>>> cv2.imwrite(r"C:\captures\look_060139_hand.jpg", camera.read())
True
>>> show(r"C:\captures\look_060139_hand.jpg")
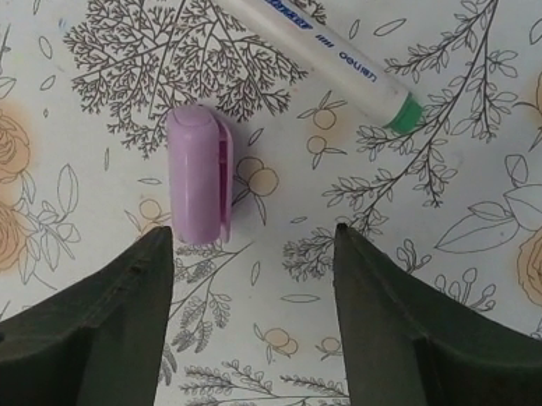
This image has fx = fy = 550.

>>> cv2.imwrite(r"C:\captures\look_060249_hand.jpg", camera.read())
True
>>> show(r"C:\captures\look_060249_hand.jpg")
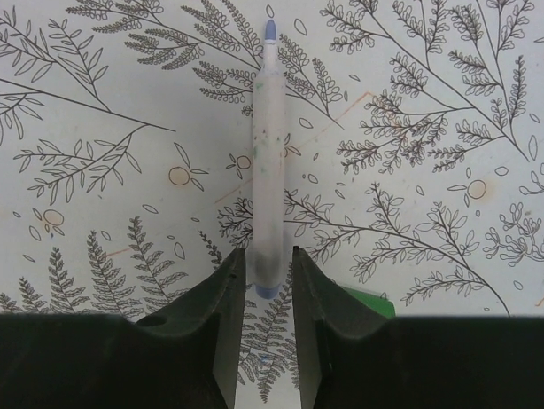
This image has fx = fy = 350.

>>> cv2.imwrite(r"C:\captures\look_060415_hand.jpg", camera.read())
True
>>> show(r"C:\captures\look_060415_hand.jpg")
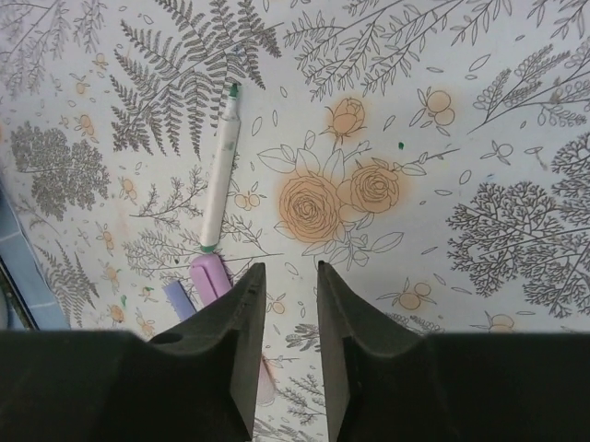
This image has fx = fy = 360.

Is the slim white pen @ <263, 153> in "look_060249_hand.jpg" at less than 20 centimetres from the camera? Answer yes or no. Yes
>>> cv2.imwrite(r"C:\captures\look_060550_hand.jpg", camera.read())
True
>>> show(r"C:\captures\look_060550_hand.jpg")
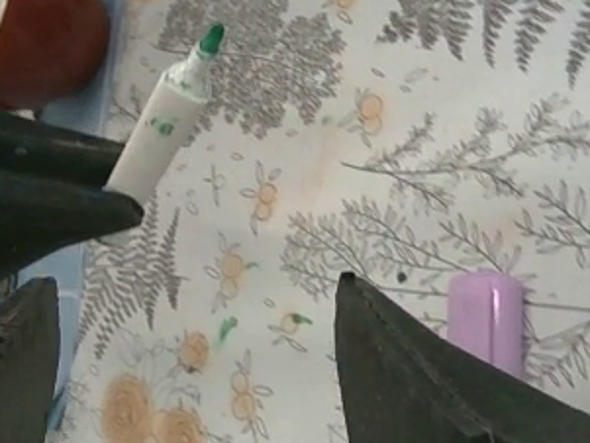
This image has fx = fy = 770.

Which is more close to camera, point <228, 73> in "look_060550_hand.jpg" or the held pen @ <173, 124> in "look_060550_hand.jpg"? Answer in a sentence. Comparing how far point <228, 73> in "look_060550_hand.jpg" and the held pen @ <173, 124> in "look_060550_hand.jpg" are from the camera, the nearer is the held pen @ <173, 124> in "look_060550_hand.jpg".
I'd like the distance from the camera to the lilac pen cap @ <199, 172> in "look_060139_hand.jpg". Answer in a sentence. The depth of the lilac pen cap @ <199, 172> in "look_060139_hand.jpg" is 16.4 centimetres.
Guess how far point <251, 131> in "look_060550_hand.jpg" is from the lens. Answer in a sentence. Relative to the camera, point <251, 131> in "look_060550_hand.jpg" sits at a depth of 35.2 centimetres.
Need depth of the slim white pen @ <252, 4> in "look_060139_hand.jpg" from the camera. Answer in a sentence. Measured from the camera, the slim white pen @ <252, 4> in "look_060139_hand.jpg" is 14.6 centimetres away.
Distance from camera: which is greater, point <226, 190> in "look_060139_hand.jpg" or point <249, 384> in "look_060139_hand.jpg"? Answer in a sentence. Of point <226, 190> in "look_060139_hand.jpg" and point <249, 384> in "look_060139_hand.jpg", the one with the larger depth is point <249, 384> in "look_060139_hand.jpg".
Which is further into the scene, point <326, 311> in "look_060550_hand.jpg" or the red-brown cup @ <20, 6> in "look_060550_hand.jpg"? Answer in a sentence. Of the two, point <326, 311> in "look_060550_hand.jpg" and the red-brown cup @ <20, 6> in "look_060550_hand.jpg", the farther is the red-brown cup @ <20, 6> in "look_060550_hand.jpg".
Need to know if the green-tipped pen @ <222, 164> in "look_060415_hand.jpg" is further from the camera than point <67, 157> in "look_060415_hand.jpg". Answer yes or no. No
